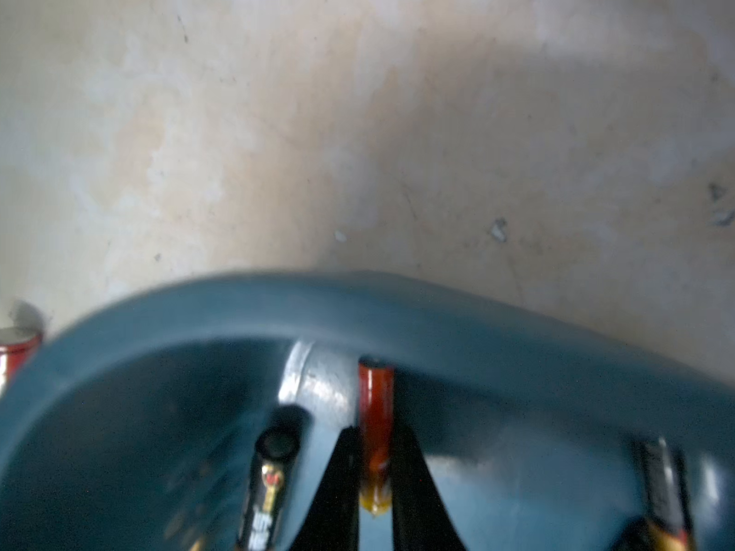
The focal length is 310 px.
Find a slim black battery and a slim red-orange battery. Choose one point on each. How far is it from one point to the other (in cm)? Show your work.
Slim black battery: pixel (278, 442), depth ≈ 9.6 cm
Slim red-orange battery: pixel (376, 373), depth ≈ 8.6 cm
Gap across the image ≈ 3.8 cm
Depth gap = 9.6 - 8.6 = 1.0 cm
Distance = √(gap across the image² + depth gap²) = √(3.8² + 1.0²) = 3.9 cm
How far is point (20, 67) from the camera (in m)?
0.10
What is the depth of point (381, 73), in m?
0.08
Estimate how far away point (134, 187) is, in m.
0.10
